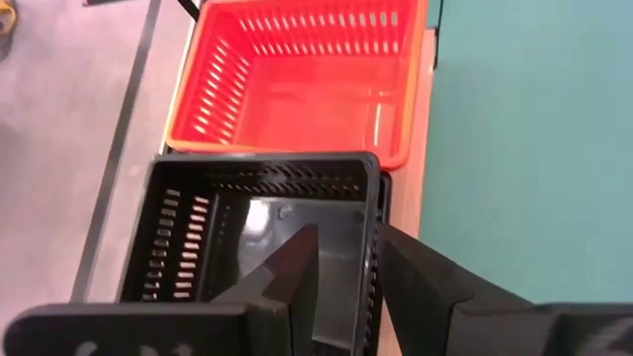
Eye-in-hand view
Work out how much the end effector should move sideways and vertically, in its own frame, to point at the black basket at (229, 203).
left: 3.1 inches, down: 1.7 inches
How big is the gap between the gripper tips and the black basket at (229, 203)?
approx. 6.2 inches
